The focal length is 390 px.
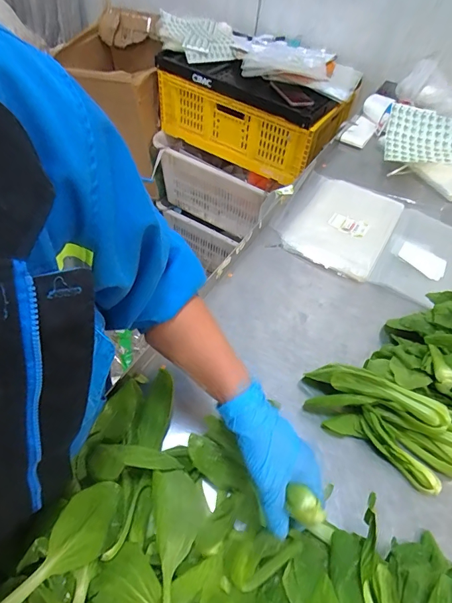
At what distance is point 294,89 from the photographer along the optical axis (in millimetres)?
1225

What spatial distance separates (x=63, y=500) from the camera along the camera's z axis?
1.357ft

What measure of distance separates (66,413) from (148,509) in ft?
0.766

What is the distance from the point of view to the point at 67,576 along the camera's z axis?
37.8 cm

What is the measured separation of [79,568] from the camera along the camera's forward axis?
15.02 inches

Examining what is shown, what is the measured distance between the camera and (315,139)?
120.3 cm

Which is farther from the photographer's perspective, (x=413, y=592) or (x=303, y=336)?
(x=303, y=336)

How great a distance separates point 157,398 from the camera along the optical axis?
21.64 inches

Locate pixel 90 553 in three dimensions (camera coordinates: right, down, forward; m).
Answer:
(-0.136, 0.253, 0.394)

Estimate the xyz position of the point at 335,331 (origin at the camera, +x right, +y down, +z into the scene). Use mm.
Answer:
(186, 52, 671)

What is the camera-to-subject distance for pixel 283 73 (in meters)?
1.243

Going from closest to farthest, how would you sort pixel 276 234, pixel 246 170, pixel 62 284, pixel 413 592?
pixel 62 284, pixel 413 592, pixel 276 234, pixel 246 170

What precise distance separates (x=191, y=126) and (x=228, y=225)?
38.2 centimetres

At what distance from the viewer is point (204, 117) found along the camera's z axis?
4.549 feet

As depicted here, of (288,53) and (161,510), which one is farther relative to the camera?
(288,53)

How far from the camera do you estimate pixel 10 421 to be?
26.3 centimetres

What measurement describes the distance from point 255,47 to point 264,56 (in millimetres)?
75

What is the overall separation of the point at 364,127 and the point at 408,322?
0.705 meters

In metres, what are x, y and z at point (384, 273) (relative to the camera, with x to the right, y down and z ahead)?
(0.302, -0.054, 0.752)

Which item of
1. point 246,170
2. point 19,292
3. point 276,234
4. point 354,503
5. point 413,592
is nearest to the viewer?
point 19,292

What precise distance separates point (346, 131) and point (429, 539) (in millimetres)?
937

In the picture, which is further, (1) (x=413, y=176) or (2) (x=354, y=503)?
(1) (x=413, y=176)

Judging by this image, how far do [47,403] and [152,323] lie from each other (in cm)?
15.9
